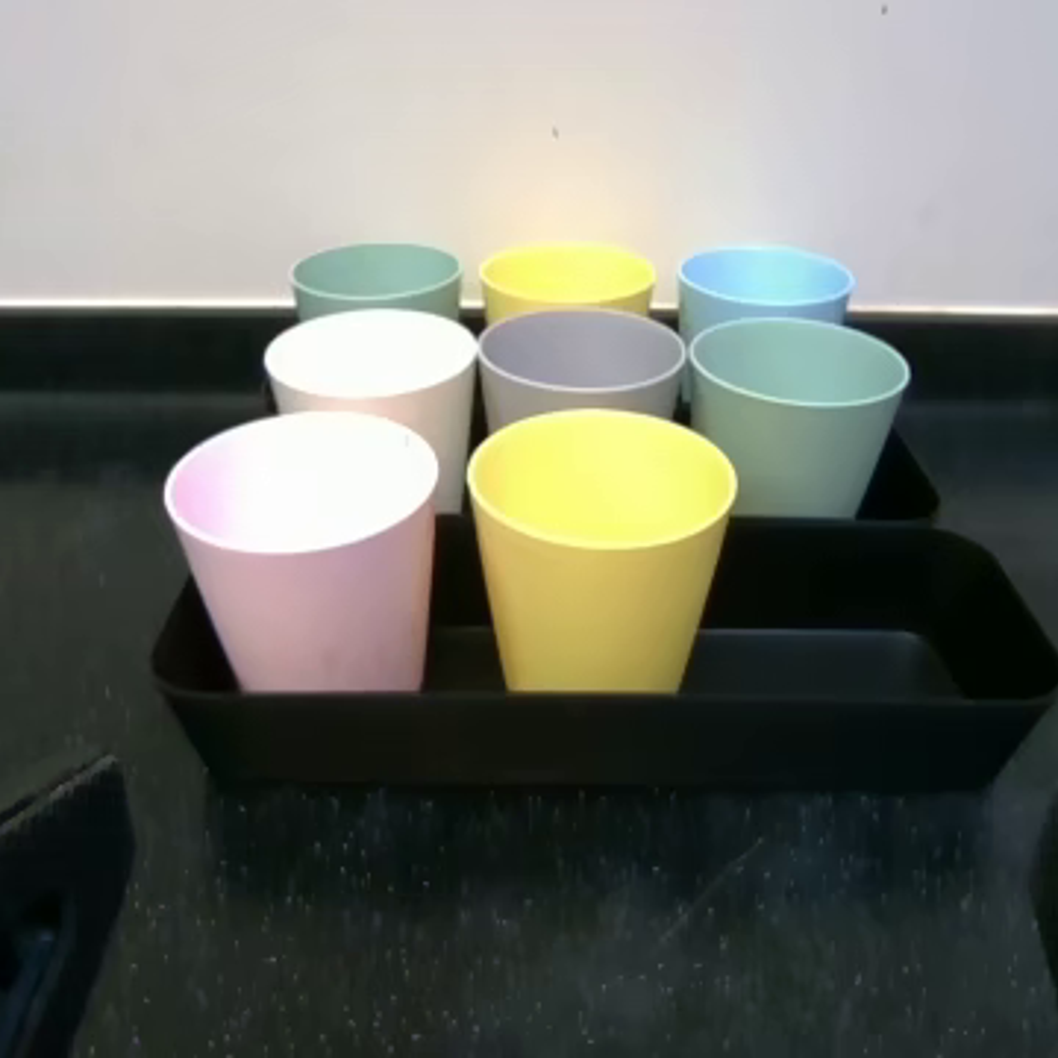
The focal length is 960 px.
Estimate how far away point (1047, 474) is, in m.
0.441
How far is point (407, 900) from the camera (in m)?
0.253
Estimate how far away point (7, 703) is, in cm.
31.4
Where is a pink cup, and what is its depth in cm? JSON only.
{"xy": [310, 551], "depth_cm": 23.8}
